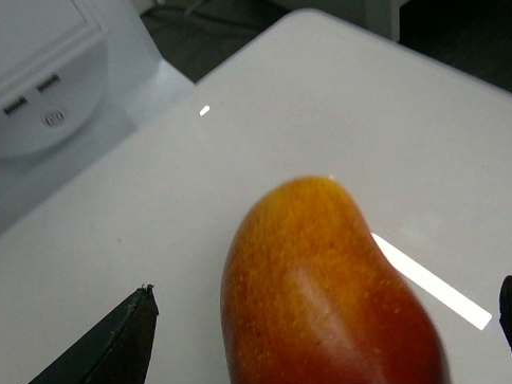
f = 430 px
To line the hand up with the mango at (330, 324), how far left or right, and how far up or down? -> 0.1 inches right and 0.5 inches down should do it.
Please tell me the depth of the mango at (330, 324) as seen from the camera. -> Looks like 4.3 inches.
